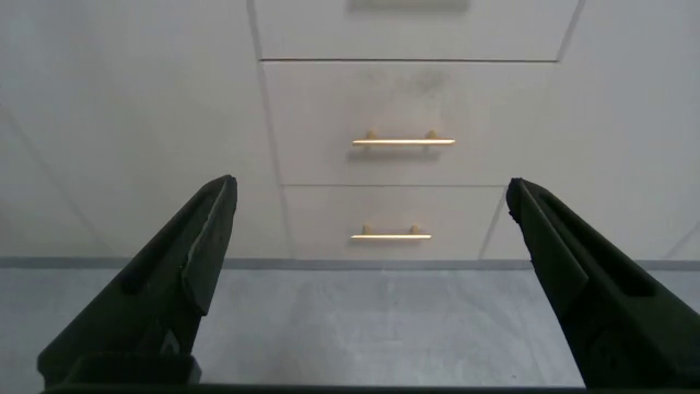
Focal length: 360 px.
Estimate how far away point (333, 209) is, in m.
0.696
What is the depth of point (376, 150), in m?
0.598
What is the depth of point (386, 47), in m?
0.476
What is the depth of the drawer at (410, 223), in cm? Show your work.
Actual span ≈ 40.8 cm
Edge pixels: (290, 222), (489, 224)
Span in the image = √((489 - 290)² + (224 - 222)²) = 199 px
Depth = focal length × actual span / span in the image = 360 × 40.8 / 199 = 73.8 cm
